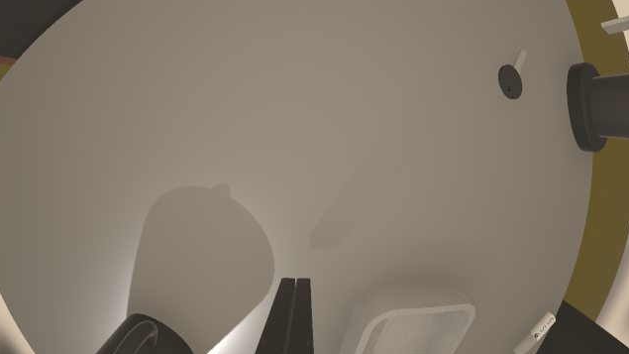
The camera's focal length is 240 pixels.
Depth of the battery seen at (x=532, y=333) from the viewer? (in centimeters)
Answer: 14.9
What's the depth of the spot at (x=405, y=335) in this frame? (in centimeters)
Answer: 13.7
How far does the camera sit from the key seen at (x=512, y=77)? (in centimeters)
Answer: 11.3
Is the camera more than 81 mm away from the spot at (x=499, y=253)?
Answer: Yes
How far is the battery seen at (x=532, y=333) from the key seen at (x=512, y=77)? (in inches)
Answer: 11.0
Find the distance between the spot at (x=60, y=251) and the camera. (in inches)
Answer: 4.8
